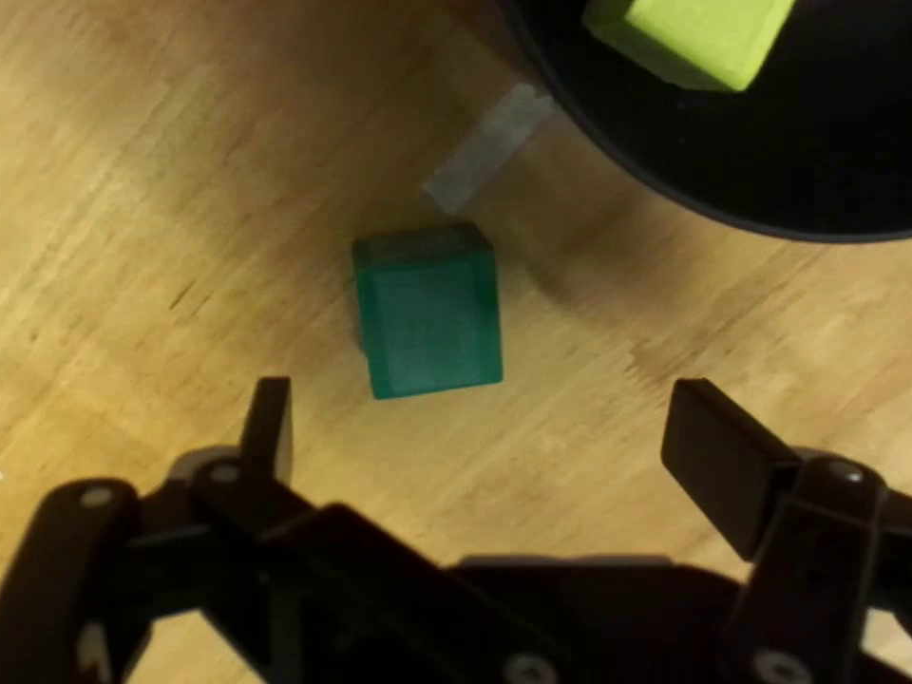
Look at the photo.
Edge to edge, how wide is the green block (inches)?
Close to 1.5 in.
